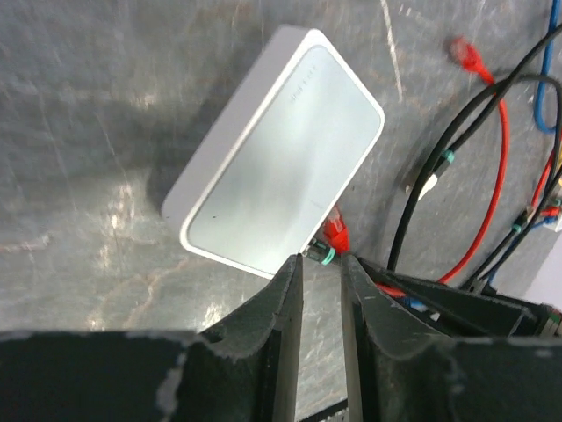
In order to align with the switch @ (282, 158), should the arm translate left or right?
Left, no doubt.
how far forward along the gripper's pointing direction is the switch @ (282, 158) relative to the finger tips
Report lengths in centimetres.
About 4.2 centimetres.
